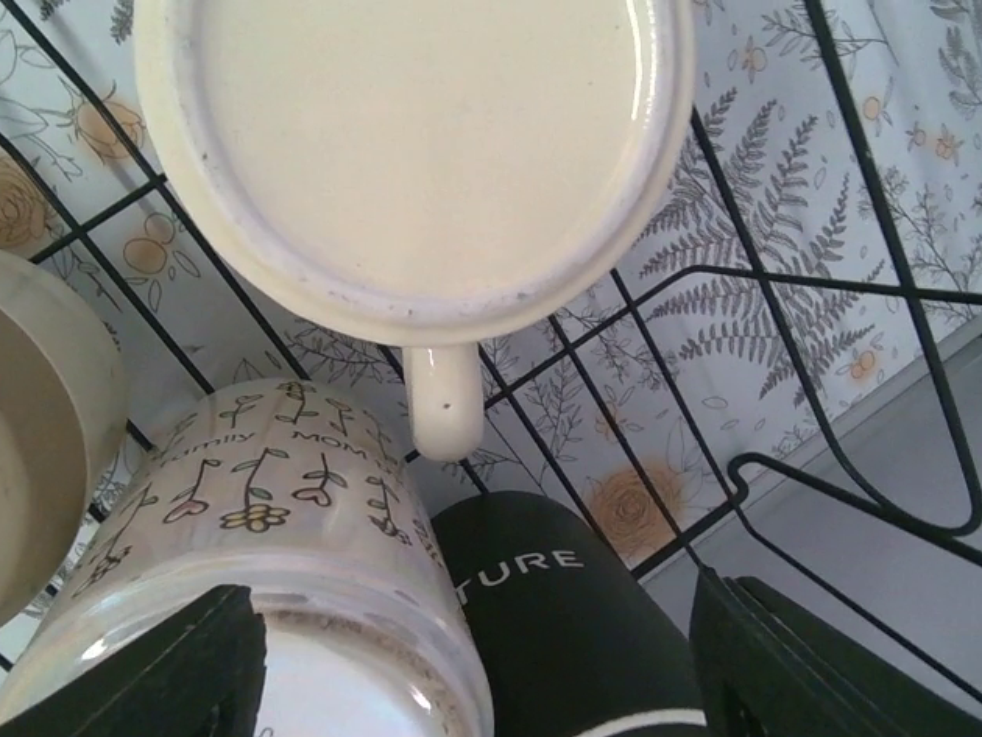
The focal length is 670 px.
Input: Relative to my fingertips, how far to the side is the black mug? Reply in plain English.
Output: It comes to 0.022 m to the right.
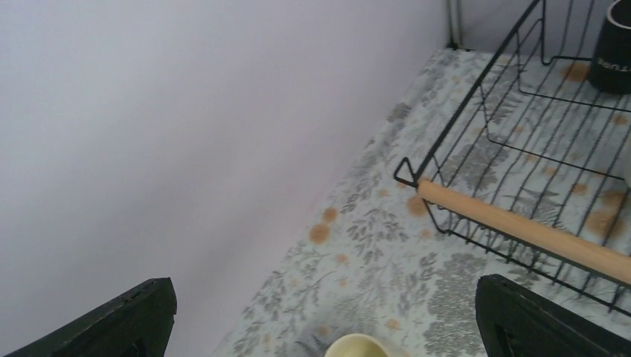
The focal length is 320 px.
Input: Relative to my fingertips, how far to the side is the handle? Reply in plain English.
Output: It comes to 0.205 m to the right.
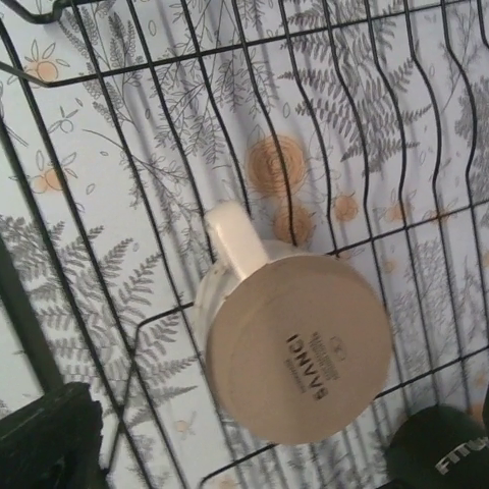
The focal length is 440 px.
Input: Relative to my fingertips, how far to the side is the mug located at (292, 323)? Reply in plain English.
Output: It comes to 0.005 m to the left.
